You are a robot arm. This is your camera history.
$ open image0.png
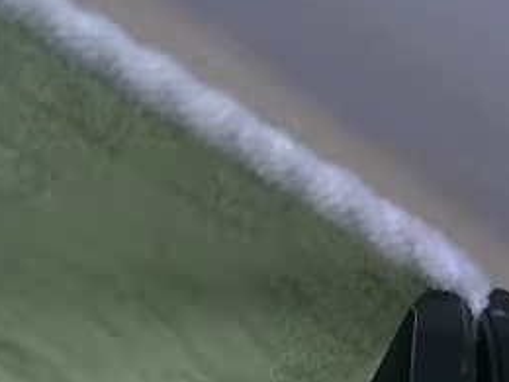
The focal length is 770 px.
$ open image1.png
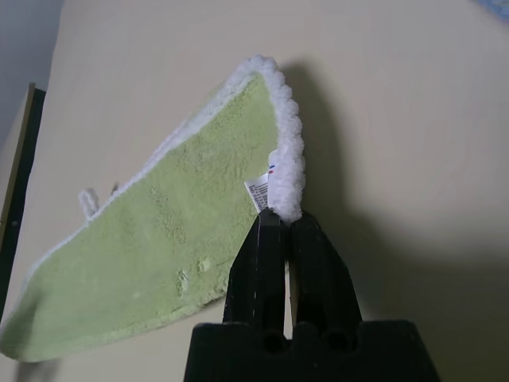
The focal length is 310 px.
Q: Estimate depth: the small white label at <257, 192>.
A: 15 centimetres
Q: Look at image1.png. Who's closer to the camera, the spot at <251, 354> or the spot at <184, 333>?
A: the spot at <251, 354>
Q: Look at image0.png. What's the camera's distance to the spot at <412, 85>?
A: 121 centimetres
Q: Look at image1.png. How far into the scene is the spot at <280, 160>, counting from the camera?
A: 13 centimetres
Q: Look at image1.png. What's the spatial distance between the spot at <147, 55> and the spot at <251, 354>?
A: 37 centimetres
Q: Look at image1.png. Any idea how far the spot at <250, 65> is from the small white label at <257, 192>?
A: 7 centimetres
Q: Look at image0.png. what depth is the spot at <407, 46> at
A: 120 centimetres
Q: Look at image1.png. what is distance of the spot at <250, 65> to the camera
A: 17 centimetres
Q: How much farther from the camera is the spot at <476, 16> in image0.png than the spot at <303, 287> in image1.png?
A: 106 centimetres
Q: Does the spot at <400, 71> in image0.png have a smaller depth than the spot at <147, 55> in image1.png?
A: no
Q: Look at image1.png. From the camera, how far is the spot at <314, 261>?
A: 9 centimetres
